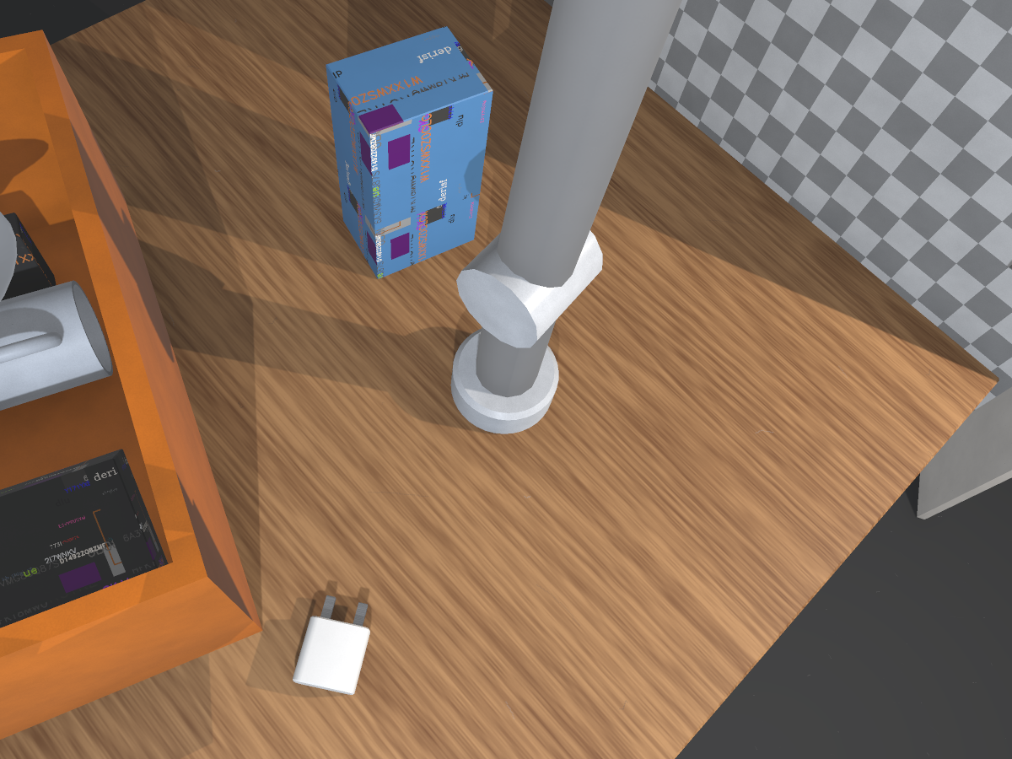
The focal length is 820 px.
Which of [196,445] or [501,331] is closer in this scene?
[501,331]

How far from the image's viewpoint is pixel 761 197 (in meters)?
0.755

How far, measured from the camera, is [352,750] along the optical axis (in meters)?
0.521

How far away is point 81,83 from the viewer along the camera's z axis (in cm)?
72.5

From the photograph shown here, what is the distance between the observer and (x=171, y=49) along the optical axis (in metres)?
0.753

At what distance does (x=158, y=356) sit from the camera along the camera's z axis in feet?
1.691

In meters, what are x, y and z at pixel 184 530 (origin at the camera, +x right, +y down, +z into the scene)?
(-0.158, 0.074, 0.402)

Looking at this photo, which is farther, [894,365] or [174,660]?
[894,365]

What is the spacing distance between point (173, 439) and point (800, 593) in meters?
0.442

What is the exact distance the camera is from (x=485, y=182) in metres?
0.727

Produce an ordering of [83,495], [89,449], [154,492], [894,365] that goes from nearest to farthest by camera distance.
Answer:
[154,492] < [83,495] < [89,449] < [894,365]

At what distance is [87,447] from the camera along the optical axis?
1.913 ft

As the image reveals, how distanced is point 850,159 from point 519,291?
37.9 cm

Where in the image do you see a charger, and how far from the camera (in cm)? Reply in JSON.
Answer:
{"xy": [333, 651], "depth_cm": 52.6}

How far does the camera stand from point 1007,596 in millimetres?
1388

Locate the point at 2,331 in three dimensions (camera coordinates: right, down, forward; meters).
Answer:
(-0.331, -0.031, 0.538)

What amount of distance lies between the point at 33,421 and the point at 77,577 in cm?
16.1

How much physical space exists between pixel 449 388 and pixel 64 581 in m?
0.289
